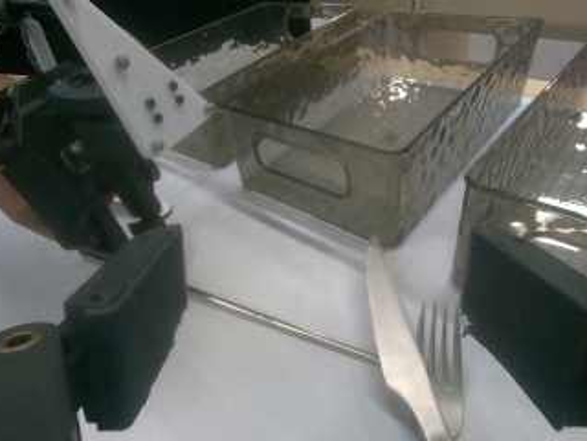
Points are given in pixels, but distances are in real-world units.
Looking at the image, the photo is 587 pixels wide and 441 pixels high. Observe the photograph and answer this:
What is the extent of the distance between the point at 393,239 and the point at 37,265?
266 mm

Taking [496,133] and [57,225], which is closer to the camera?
[57,225]

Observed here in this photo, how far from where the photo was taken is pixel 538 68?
0.450 m

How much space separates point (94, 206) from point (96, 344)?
166 millimetres

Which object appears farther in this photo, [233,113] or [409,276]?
[233,113]

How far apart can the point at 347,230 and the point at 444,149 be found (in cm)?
8.5

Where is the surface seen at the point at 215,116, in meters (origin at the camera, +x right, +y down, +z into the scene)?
(-0.068, -0.090, 0.345)

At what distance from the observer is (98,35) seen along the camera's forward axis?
6.54 inches

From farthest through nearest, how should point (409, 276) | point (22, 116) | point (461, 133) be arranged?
point (461, 133) > point (409, 276) > point (22, 116)

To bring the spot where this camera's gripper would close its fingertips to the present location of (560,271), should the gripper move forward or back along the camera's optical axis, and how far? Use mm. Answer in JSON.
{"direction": "back", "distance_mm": 34}

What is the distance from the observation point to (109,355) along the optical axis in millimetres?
63

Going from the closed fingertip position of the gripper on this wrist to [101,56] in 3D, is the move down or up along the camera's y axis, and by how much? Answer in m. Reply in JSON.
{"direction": "up", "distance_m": 0.076}

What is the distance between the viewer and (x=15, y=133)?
0.169m

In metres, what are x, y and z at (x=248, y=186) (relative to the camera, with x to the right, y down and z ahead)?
(-0.038, -0.029, 0.340)

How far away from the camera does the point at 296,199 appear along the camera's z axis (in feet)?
0.999

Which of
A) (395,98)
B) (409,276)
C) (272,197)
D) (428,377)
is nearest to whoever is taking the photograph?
(428,377)

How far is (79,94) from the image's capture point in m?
0.167

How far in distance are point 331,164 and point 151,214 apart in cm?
16.3

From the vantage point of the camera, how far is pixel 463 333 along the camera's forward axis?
0.212 meters

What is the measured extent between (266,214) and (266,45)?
0.360m

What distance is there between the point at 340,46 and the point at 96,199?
0.940 feet

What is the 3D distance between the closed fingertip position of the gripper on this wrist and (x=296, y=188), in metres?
0.186

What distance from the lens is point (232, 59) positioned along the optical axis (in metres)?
0.535

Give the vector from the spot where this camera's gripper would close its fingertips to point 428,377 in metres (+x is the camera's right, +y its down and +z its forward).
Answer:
(0.057, 0.068, 0.078)

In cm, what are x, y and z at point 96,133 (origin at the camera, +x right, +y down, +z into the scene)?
(-8.9, -3.9, 17.8)

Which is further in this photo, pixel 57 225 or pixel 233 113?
pixel 233 113

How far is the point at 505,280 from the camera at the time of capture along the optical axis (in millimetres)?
85
